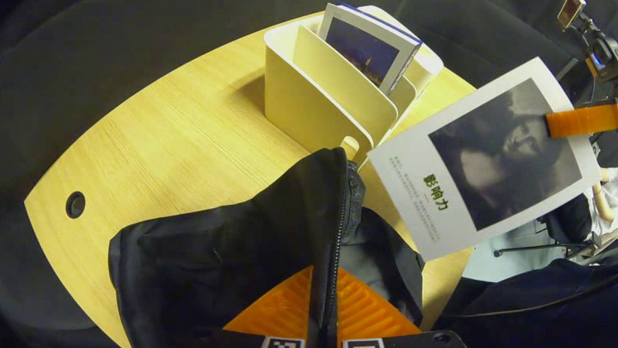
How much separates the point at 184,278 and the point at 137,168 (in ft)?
0.83

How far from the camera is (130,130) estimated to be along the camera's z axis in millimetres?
412

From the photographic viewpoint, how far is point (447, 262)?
0.39 meters

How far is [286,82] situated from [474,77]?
1.17m

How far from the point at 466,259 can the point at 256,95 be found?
592 millimetres

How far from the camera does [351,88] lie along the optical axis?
0.37 m

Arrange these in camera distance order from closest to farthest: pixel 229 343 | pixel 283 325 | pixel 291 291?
pixel 229 343 → pixel 283 325 → pixel 291 291

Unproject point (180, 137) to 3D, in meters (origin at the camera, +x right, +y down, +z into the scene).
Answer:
(-0.248, -0.080, 0.426)

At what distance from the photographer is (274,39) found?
1.100 ft

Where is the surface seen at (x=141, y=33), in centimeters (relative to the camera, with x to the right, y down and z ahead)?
(-32.8, -30.7, 32.0)

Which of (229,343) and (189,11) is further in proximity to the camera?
(189,11)

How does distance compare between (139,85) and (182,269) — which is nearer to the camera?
(182,269)

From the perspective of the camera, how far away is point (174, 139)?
0.42m

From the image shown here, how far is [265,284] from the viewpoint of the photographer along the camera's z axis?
288 millimetres

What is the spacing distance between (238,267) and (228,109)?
1.125ft

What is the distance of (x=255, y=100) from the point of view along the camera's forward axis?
1.611 ft

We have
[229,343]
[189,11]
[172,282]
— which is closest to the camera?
[229,343]

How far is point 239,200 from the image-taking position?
38.8 centimetres

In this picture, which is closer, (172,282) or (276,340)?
(276,340)

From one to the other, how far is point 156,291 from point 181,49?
1.801 feet

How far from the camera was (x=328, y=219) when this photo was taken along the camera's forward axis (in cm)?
13.7

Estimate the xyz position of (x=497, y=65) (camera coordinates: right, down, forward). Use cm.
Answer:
(92.3, -61.7, 84.1)

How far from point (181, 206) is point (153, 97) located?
305 millimetres
